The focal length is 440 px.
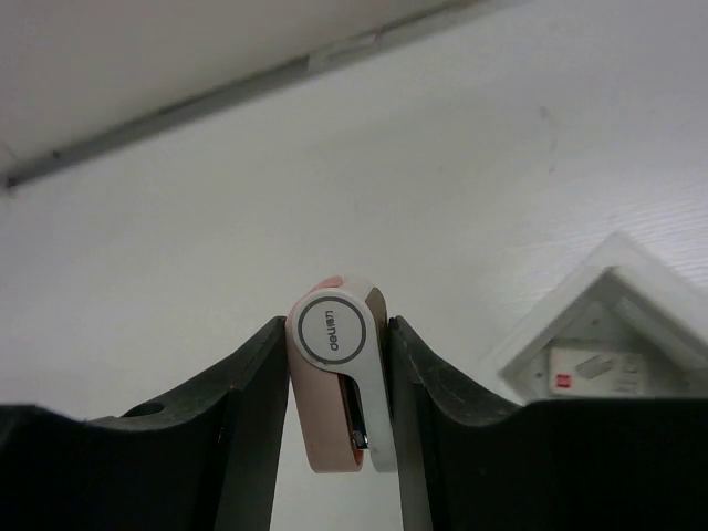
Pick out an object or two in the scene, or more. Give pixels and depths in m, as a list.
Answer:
- pink-and-white flash drive (337, 387): 0.130 m

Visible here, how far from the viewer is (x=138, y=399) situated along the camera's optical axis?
477 mm

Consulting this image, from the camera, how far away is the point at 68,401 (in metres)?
0.52

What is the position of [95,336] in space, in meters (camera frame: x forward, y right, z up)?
(0.529, -0.318, -0.083)

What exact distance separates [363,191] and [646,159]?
9.06 inches

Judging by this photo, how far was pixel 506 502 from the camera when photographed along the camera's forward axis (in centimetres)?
4.2

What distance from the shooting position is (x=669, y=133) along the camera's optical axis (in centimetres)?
32.0

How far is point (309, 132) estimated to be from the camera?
1.516 ft

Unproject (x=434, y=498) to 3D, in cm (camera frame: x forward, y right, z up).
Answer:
(6.3, 1.1, -3.3)

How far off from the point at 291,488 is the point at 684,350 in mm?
317

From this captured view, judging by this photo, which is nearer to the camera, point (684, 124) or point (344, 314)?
point (344, 314)

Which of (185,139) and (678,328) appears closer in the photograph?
(678,328)

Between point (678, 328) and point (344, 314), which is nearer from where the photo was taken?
point (344, 314)

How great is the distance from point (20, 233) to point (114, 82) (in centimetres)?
30.1

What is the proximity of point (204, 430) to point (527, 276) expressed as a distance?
0.32 m

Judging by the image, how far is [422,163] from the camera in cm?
39.8

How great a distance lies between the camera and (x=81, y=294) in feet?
1.83

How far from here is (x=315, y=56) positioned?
48.7 cm
